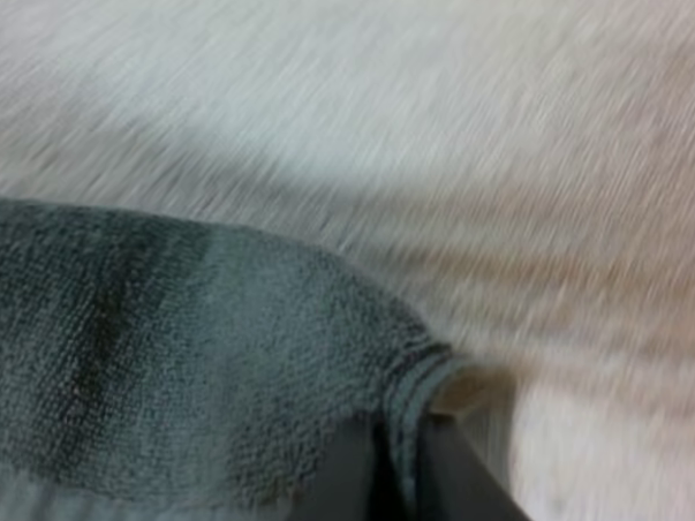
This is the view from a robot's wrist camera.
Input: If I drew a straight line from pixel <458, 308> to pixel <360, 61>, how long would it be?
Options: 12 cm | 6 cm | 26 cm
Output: 12 cm
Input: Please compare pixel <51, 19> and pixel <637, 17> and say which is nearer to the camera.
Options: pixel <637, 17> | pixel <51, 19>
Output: pixel <637, 17>
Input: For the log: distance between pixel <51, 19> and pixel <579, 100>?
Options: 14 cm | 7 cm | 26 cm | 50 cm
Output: 26 cm
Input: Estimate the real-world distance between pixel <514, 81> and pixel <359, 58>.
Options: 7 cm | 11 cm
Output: 7 cm
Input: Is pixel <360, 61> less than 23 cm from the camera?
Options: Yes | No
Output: No
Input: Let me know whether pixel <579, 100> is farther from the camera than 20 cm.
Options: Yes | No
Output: Yes
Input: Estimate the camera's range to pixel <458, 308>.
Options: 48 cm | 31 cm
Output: 31 cm
